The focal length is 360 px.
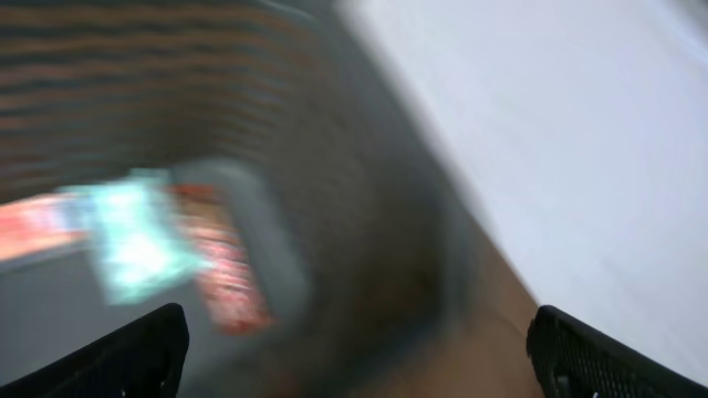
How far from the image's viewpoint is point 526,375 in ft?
1.750

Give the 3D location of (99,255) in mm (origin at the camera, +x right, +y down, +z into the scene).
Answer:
(-258, 56, 356)

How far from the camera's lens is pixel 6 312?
311 millimetres

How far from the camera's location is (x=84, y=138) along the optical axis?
1.065 feet

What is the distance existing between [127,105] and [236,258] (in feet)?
0.621

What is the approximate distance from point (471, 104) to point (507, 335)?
362 millimetres

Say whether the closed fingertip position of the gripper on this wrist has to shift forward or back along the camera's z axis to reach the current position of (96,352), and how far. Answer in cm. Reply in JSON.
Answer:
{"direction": "back", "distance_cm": 2.7}

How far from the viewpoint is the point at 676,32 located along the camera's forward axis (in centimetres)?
35.9

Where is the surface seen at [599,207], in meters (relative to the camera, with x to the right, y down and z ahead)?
(0.322, 0.010, 0.473)

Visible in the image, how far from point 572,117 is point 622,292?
0.829 feet

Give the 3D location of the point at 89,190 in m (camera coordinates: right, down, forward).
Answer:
(-0.281, -0.010, 0.374)

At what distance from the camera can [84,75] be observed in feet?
0.908

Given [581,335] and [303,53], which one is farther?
[303,53]

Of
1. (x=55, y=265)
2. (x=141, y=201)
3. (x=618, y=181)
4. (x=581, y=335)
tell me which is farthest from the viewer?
(x=618, y=181)

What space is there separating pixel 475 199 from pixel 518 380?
28.6cm

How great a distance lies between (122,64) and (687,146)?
0.557 m

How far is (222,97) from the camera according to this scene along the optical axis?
0.378m

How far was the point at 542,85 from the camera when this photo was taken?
18.47 inches

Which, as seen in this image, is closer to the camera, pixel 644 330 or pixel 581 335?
pixel 581 335

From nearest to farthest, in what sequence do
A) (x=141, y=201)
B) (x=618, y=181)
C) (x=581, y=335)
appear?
(x=581, y=335)
(x=141, y=201)
(x=618, y=181)

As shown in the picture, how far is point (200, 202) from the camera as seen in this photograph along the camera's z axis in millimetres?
419

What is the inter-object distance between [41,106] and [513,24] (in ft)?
1.693

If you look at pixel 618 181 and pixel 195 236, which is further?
pixel 618 181

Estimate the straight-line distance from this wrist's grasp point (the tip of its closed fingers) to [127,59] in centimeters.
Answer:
30.1

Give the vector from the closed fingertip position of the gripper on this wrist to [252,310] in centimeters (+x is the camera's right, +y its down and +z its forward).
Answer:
(-11.3, 8.8, 29.9)

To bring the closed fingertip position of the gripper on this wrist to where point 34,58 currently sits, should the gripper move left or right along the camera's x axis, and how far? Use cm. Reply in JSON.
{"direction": "left", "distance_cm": 22.3}

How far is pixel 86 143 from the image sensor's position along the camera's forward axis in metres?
0.331
